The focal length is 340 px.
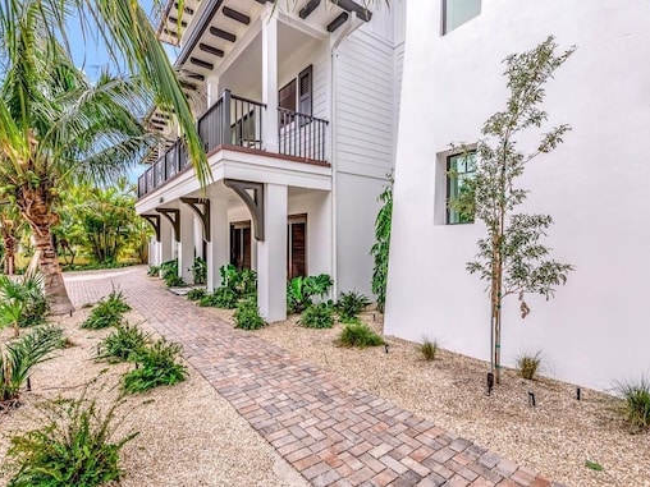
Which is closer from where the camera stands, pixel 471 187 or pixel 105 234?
pixel 471 187

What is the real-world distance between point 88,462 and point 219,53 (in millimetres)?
9397

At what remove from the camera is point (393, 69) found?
9.71m

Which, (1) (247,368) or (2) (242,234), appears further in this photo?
(2) (242,234)

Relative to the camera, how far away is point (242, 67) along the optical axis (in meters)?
9.46

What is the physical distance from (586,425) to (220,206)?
29.8 feet

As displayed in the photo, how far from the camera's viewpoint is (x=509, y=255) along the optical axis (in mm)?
4076

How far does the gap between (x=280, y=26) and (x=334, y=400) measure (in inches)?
309

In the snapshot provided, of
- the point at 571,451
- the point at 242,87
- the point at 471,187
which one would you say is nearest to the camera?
the point at 571,451

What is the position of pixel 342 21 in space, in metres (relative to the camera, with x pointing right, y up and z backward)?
(0.39, 5.15, -7.94)

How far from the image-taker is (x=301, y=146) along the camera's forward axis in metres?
9.02

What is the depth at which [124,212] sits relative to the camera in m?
21.8

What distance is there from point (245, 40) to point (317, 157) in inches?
130

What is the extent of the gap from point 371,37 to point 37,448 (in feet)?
33.5

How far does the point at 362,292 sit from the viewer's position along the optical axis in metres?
9.17

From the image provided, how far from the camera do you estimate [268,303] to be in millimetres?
7364

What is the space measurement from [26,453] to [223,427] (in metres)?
1.52

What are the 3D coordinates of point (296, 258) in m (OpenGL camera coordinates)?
(-0.85, -0.44, -9.89)

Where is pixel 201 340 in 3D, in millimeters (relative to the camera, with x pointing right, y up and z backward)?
(-2264, -1775, -6163)

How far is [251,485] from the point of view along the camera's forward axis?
2.54 metres

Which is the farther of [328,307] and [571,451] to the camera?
[328,307]

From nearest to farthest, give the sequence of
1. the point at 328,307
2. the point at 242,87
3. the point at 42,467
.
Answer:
the point at 42,467 → the point at 328,307 → the point at 242,87

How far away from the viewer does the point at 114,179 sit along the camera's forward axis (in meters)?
8.94
